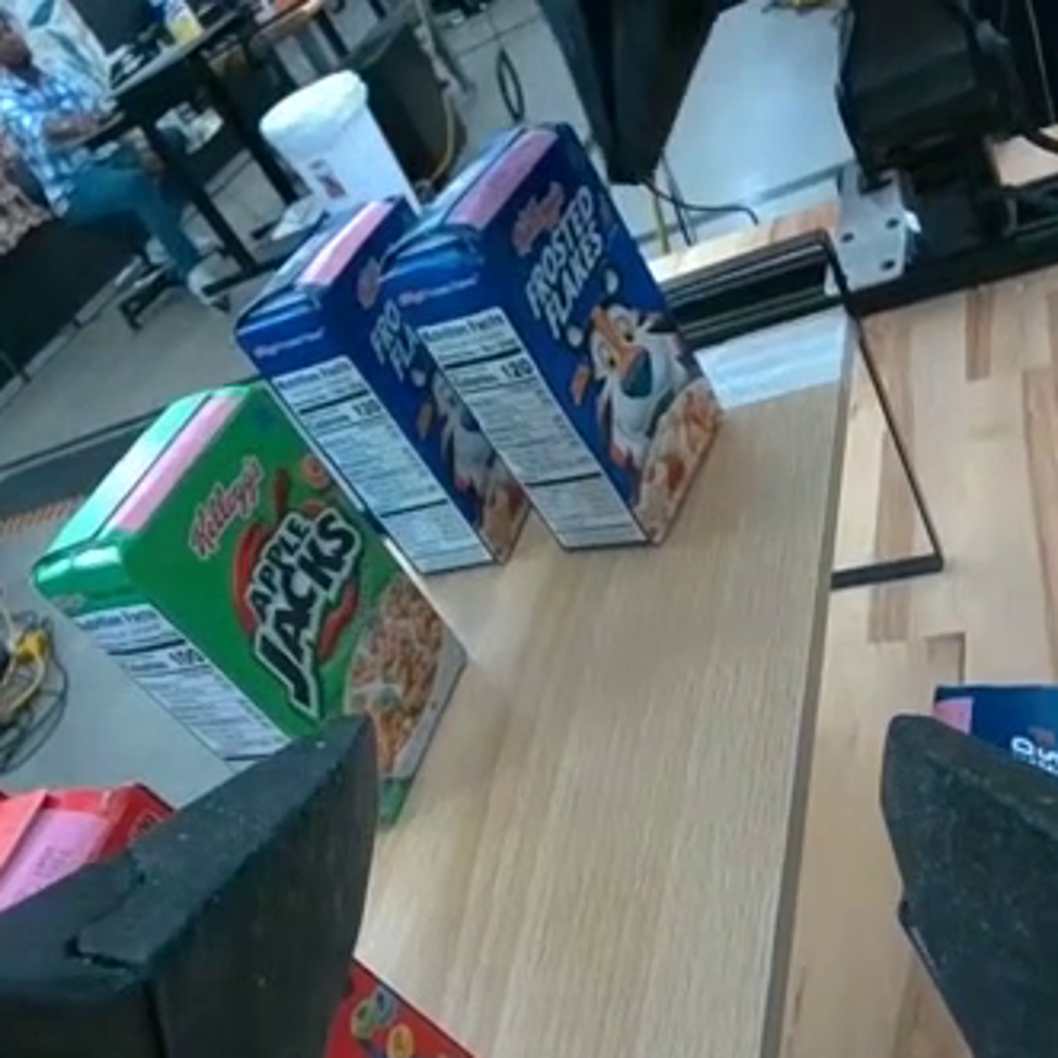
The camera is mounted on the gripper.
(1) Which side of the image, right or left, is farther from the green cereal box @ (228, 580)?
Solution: right
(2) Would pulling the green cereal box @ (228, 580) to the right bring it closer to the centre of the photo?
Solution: yes
